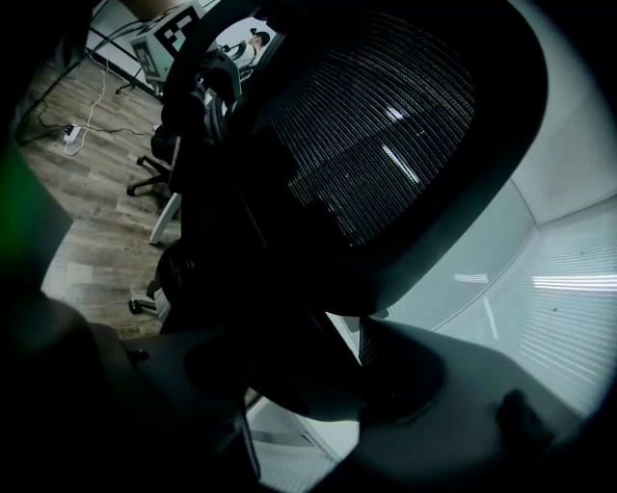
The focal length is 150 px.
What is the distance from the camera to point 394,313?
706 millimetres

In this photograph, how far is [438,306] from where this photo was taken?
621 millimetres

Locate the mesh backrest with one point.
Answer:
(386, 144)

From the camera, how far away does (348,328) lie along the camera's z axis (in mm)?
689

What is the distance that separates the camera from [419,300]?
66.7 cm

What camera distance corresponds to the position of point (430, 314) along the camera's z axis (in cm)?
62.9

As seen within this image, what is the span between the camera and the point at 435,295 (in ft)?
2.098
